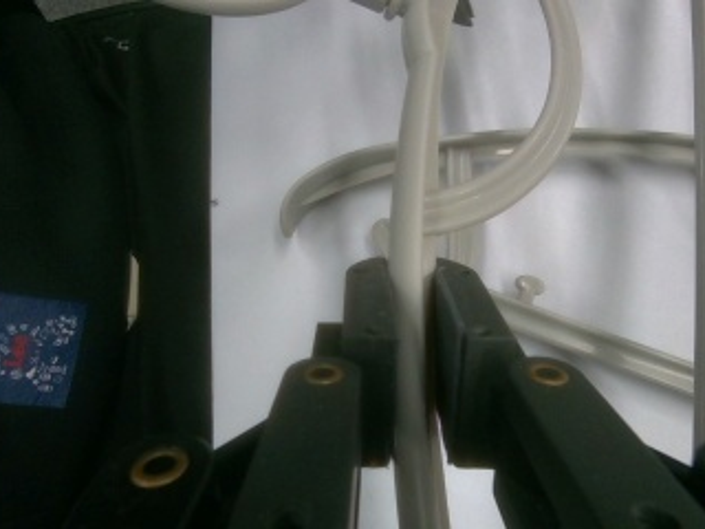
Of the dark sleeve seen at 18,276 and the point at 214,232, the one in front from the camera's view is the point at 214,232.
The point at 254,230 sits 7.7 in from the camera.
The depth of the point at 49,320 is 9.1 in.
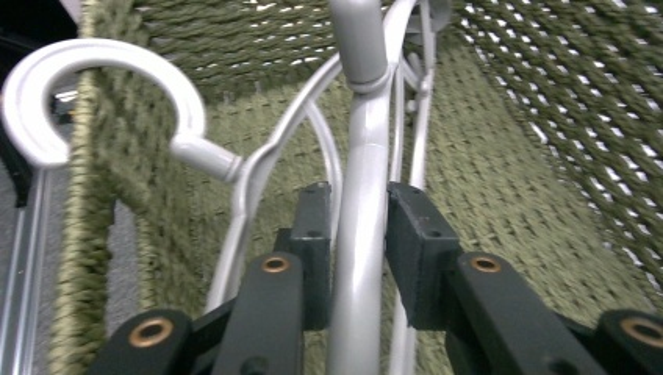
Of the point at 621,108 and the point at 260,136, the one in front from the camera's view is the point at 621,108.
The point at 629,97 sits 7.0 in from the camera.
The depth of the point at 318,36 is 10.1 in.
